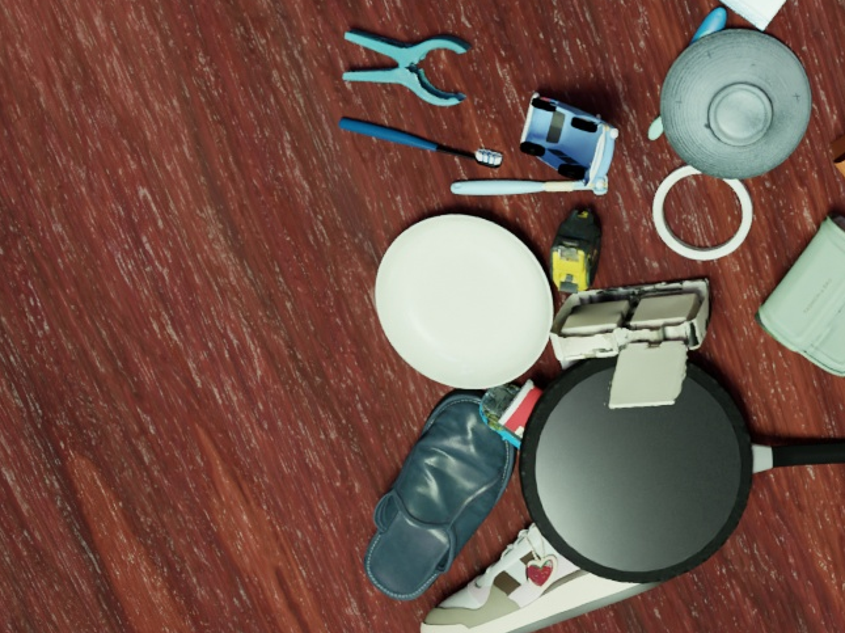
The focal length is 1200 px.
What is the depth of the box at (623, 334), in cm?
109.6
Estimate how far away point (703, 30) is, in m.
1.084
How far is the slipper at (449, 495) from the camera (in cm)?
125.3
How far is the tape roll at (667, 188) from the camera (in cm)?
112.8
